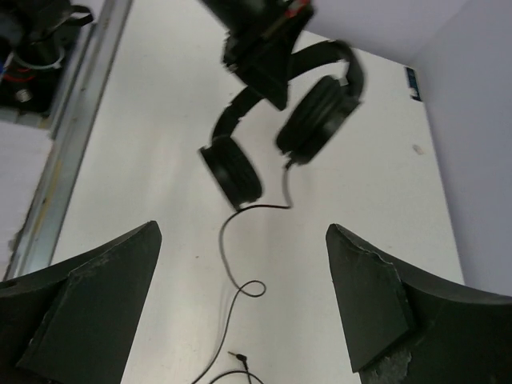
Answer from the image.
[request] If rows were numbered upward starting from the bottom edge, which of the headphones or the earcup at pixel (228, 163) would be in a lower-numbered row?
[reply] the earcup
[request] If the photo is rotated 180 degrees, on which side of the earcup does the headphones appear, left or right?
[reply] left
[request] Which of the two gets the smaller horizontal pixel coordinate, the earcup or the headphones?
[reply] the earcup
